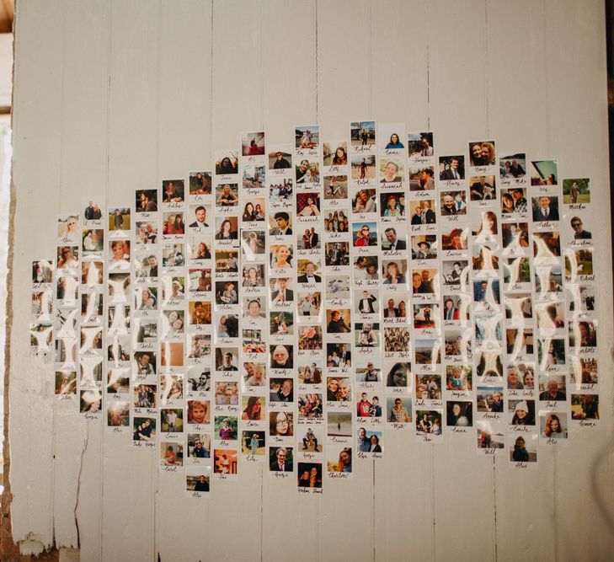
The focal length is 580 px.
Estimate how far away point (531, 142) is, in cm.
182.8
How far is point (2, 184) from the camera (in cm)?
224.2
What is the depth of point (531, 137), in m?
1.829
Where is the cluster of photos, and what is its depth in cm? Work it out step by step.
Pixel: (328, 306)
Edge pixels: (29, 327), (594, 289)
Size in the image = √((594 - 29)² + (327 - 289)²) = 566 px
Physical size ≈ 180.0 cm
Depth = focal length × physical size / size in the image = 580 × 180.0 / 566 = 184.5 cm
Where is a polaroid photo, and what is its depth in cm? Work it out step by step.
Pixel: (459, 416)
Edge pixels: (456, 400), (462, 433)
Size in the image = √((462 - 456)² + (433 - 400)²) = 34 px
Physical size ≈ 10.3 cm
Depth = focal length × physical size / size in the image = 580 × 10.3 / 34 = 175.7 cm
